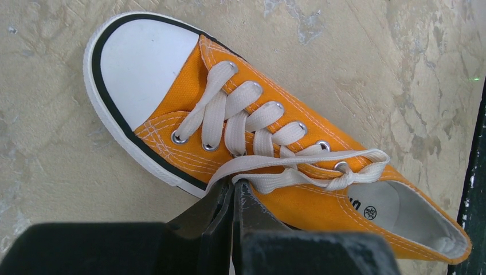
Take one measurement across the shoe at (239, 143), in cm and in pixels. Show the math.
Physical size: about 22.3 cm
Opposite edges: (88, 42), (411, 258)
Size in pixels = sqrt((411 - 88)^2 + (258 - 42)^2) = 389 px
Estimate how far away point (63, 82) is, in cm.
14.4
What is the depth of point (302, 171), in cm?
13.3
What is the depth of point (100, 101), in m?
0.119
